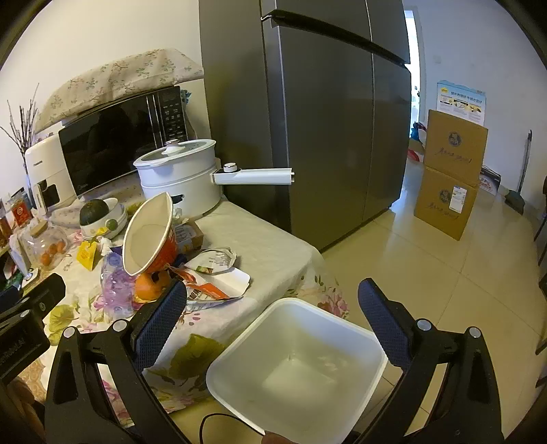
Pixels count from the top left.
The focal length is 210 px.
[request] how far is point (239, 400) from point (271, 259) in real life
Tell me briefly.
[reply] About 0.290 m.
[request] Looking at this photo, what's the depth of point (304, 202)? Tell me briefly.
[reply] Around 0.622 m.
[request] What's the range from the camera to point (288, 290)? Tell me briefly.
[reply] 0.365 m or so.
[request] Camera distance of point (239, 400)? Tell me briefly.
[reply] I'd say 0.285 m.
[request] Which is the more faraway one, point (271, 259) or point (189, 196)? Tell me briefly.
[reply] point (189, 196)
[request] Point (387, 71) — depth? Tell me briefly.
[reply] Looks like 0.592 m.
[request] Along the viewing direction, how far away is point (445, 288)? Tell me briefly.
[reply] 0.588 m or so.
